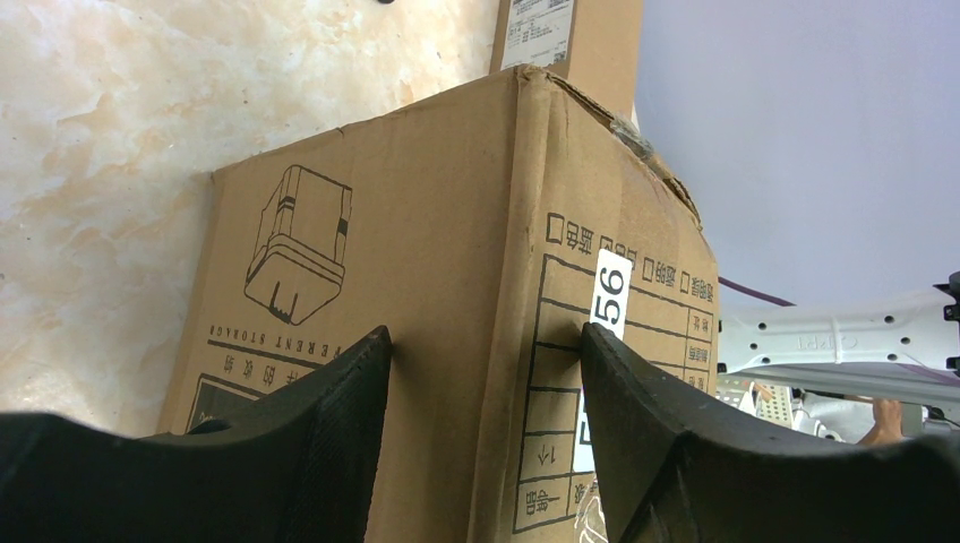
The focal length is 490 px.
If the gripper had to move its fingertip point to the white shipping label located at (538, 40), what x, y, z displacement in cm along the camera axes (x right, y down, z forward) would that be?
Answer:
(4.6, -23.0, 29.3)
